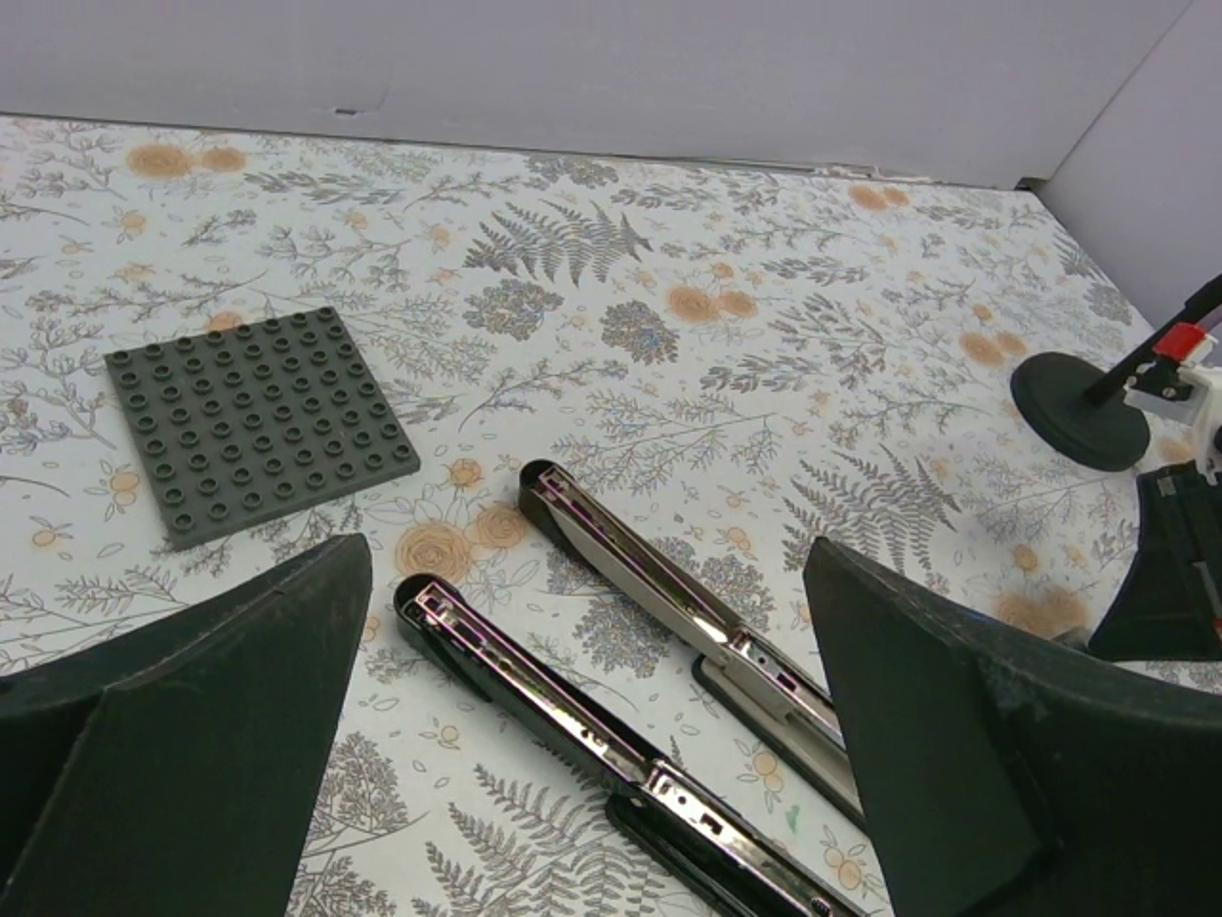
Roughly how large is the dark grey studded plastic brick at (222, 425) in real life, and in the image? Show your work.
Actual size ≈ 12.4 cm
Edges: (140, 453), (370, 376)
Size in the image = √((370 - 140)² + (453 - 376)²) = 243 px
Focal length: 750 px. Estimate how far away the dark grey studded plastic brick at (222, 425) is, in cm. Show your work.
Distance from the camera = focal length × actual size / size in the image = 750 × 12.4 / 243 = 38.3 cm
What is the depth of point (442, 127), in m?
0.623
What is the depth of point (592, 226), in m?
0.590
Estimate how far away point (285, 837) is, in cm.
11.0
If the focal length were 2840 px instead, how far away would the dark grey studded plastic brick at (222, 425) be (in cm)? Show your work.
Distance from the camera = focal length × actual size / size in the image = 2840 × 12.4 / 243 = 144.9 cm
